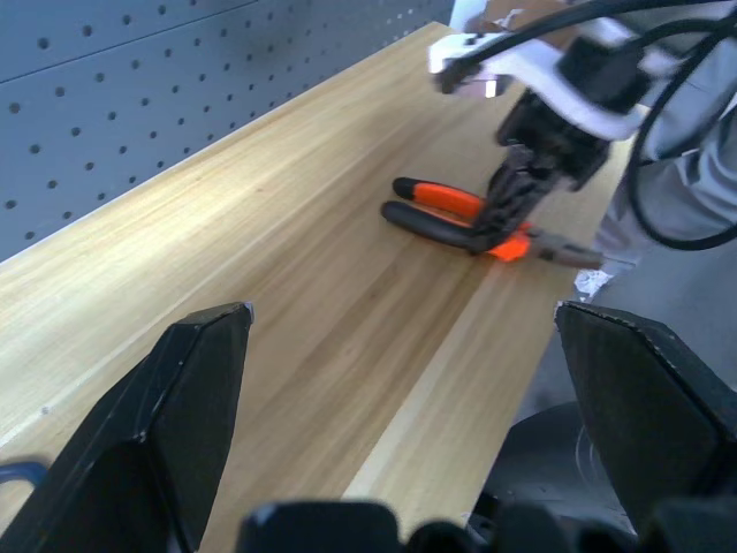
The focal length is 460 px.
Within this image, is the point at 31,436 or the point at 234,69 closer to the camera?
the point at 31,436

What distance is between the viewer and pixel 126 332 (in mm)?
239

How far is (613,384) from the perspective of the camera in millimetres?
82

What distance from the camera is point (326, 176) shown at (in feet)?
1.137

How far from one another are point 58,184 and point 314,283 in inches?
6.25

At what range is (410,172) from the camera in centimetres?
36.5

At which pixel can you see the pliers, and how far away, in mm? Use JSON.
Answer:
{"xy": [443, 201], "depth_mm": 328}

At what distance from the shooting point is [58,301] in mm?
246

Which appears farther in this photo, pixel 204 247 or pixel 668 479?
pixel 204 247

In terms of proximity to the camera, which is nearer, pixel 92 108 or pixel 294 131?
pixel 92 108

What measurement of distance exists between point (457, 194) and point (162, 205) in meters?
0.202

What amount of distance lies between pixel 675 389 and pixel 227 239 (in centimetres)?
26.5

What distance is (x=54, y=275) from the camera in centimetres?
25.6

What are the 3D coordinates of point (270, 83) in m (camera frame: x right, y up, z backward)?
(-0.080, 0.162, -0.373)

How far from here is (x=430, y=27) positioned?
566mm

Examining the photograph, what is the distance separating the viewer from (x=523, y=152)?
0.832 feet

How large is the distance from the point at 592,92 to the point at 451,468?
193 millimetres

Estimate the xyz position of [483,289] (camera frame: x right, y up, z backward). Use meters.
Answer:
(0.075, -0.007, -0.294)
